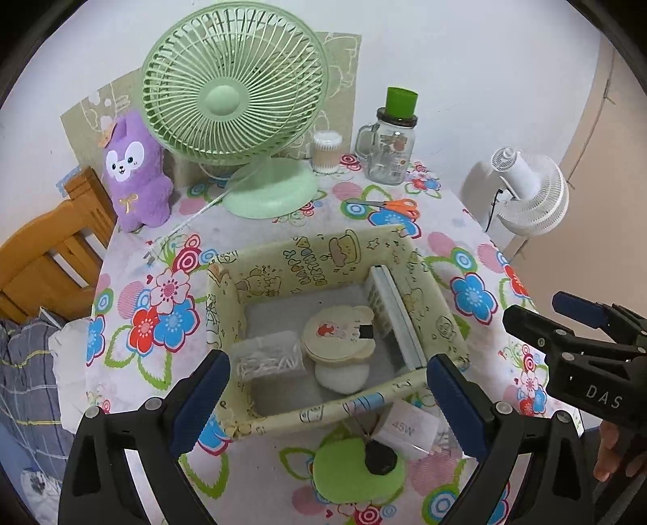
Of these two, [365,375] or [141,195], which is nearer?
[365,375]

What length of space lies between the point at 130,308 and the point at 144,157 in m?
0.244

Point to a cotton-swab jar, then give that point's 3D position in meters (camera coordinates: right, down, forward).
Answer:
[326, 152], at (0.000, -0.243, 0.417)

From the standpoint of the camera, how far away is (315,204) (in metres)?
0.401

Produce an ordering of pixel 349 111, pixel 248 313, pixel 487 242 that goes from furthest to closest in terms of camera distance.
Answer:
pixel 349 111, pixel 487 242, pixel 248 313

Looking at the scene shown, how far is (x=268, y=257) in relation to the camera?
0.738ft

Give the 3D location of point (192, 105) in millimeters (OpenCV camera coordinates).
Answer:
(-134, -178, 174)

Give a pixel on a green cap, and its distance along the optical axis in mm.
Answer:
(402,103), 310 mm

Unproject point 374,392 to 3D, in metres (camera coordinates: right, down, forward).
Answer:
(0.033, 0.076, 0.157)

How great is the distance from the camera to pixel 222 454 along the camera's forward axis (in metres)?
0.198

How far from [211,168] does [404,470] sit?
23.03 inches

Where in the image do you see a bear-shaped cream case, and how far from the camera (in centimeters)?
(338, 333), 24.8 centimeters

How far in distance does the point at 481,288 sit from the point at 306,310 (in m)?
0.259

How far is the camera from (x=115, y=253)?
33.7 centimetres

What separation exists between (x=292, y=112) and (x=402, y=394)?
0.281 m

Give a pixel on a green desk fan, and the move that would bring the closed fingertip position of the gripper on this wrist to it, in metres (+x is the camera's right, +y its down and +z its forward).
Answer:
(243, 105), offset (-0.082, -0.211, 0.060)

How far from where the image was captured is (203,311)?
0.945 feet

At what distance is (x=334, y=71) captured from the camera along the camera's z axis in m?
0.342

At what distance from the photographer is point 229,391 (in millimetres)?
163

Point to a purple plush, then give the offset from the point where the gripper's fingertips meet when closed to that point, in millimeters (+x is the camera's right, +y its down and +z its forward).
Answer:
[136, 170], offset (-313, -220, 157)

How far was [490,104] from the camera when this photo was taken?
44.7 cm

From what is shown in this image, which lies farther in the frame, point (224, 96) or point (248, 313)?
point (248, 313)

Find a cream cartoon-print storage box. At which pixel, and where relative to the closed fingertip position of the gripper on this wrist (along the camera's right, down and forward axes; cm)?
(324, 263), offset (-0.2, -5.5, 12.3)
